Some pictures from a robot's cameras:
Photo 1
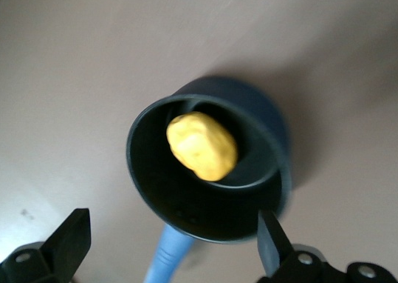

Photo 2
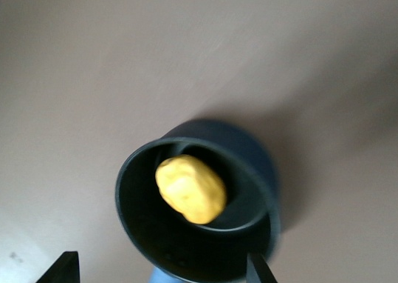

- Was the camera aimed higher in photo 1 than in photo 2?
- no
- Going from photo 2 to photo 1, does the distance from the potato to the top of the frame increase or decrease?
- decrease
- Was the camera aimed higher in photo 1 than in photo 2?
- no
